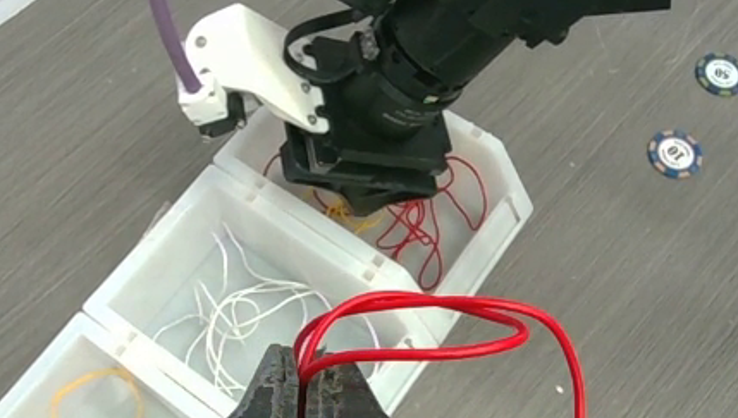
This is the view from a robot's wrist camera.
How much distance separates the camera from the spot at pixel 718,88? Round it. 61cm
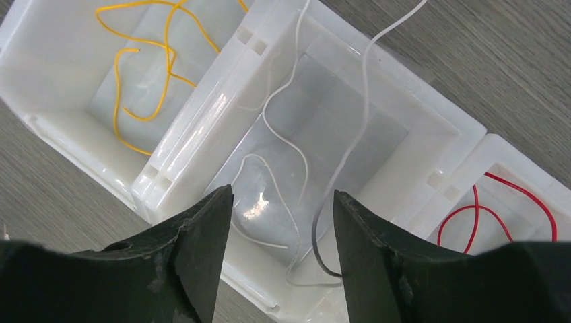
How much distance separates the camera from the spot at pixel 414,52? Round it. 21cm
